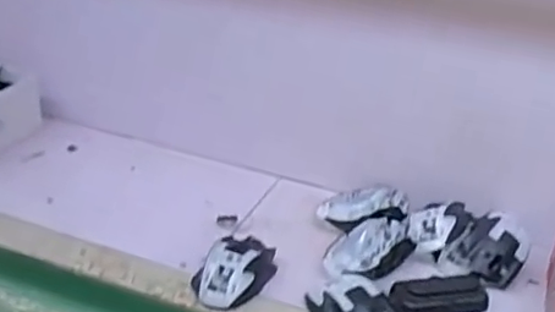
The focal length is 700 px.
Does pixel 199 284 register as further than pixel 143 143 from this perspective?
No

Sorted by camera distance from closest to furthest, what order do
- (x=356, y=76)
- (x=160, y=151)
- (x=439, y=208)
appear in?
(x=439, y=208) < (x=160, y=151) < (x=356, y=76)

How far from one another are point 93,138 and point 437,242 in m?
0.538

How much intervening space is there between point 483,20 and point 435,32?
0.079 metres

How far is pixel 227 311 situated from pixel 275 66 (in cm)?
51.8

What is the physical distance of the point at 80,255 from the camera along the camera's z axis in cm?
83.4

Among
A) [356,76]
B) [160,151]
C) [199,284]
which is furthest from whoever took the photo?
[356,76]

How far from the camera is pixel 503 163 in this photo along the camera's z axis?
3.851 feet

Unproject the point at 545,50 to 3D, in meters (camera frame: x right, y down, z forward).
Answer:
(0.433, -0.169, 1.107)

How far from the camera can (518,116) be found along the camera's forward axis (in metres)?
1.155

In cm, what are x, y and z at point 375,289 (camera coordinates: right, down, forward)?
(10.8, 14.5, 75.3)

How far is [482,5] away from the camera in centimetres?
112.4

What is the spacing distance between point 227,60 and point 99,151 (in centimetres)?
26.2

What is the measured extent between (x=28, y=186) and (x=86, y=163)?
3.44 inches

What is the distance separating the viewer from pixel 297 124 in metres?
1.202

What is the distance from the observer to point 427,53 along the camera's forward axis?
1.165 m

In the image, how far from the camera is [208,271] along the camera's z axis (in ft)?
2.571

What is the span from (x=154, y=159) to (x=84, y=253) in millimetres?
234

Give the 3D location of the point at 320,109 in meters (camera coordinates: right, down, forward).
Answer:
(0.076, -0.079, 1.198)

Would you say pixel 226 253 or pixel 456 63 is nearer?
pixel 226 253

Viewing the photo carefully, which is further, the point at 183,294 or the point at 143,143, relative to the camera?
the point at 143,143

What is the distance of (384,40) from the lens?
1.165m

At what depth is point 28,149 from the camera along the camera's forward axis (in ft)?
3.381
